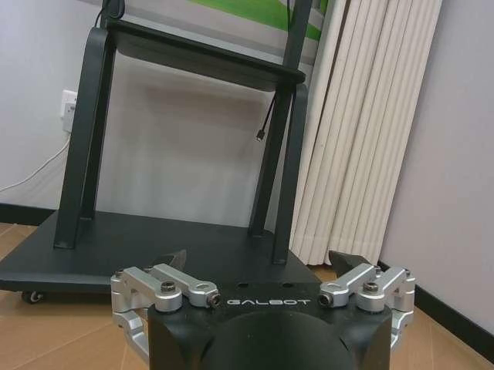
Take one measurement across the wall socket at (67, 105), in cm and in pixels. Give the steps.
True span: about 11.9 cm
Edge pixels: (64, 130), (70, 91)
Span in pixels = sqrt((70 - 64)^2 + (130 - 91)^2) = 39 px
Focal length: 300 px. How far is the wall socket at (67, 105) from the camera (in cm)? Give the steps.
Depth = focal length * true span / span in pixels = 300 * 11.9 / 39 = 91.5 cm
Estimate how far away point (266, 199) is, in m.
0.984
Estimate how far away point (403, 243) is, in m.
1.035
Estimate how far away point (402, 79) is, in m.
0.979
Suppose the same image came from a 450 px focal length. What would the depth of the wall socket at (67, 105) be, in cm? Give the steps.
Depth = focal length * true span / span in pixels = 450 * 11.9 / 39 = 137.3 cm
